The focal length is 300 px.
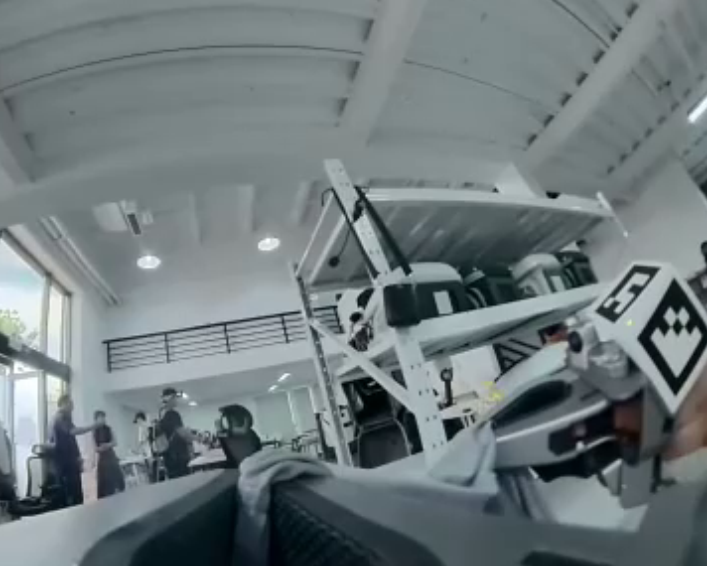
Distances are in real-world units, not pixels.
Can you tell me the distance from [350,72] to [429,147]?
0.817 m

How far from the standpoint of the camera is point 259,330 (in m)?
7.098

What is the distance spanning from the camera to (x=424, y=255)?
4.581ft

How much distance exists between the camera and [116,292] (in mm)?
5745

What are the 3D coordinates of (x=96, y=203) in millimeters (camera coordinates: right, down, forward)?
(-1405, -514, 1252)

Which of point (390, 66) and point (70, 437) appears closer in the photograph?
point (390, 66)

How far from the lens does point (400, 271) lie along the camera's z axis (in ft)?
2.593

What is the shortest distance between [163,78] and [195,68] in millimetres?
167

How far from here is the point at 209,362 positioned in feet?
20.418

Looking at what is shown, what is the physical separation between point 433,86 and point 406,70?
262 millimetres

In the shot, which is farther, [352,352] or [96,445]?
[96,445]

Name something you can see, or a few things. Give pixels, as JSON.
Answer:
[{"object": "cloth", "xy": [259, 495]}]

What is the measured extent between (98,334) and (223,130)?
21.401 feet

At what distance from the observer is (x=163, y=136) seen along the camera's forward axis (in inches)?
53.01

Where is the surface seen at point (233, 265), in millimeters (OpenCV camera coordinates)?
(-3066, -518, 7315)

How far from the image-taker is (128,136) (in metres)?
1.247

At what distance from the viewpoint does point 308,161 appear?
5.643 ft

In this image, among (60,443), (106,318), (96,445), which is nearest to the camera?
(60,443)
